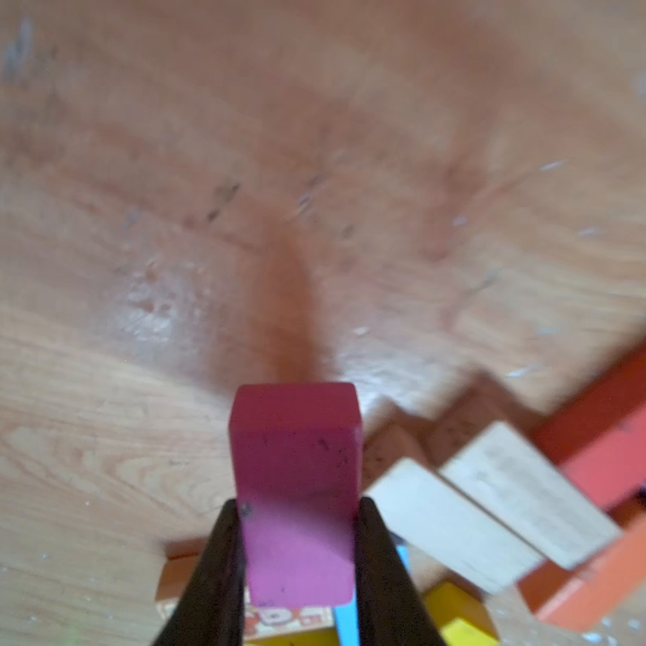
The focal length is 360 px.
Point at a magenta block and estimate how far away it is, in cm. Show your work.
Pixel: (294, 425)
Endpoints: (237, 496), (360, 494)
Size in the image = √((360 − 237)² + (496 − 494)²) = 123 px
Actual size ≈ 2.8 cm
Depth = focal length × actual size / size in the image = 360 × 2.8 / 123 = 8.2 cm
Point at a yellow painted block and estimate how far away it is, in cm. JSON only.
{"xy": [460, 613], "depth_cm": 14.6}
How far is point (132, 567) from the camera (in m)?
0.14
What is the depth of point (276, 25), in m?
0.08
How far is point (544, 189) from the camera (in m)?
0.10
